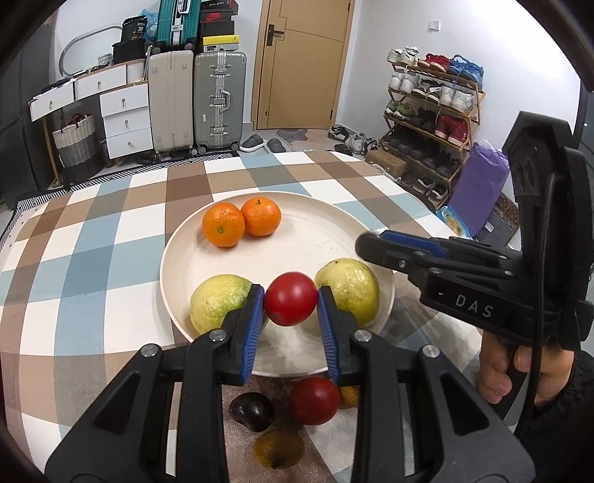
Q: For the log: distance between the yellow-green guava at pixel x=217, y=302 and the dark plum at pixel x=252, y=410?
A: approx. 8.2cm
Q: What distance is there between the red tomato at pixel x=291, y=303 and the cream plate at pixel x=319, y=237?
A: approx. 18.2cm
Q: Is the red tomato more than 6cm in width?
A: nope
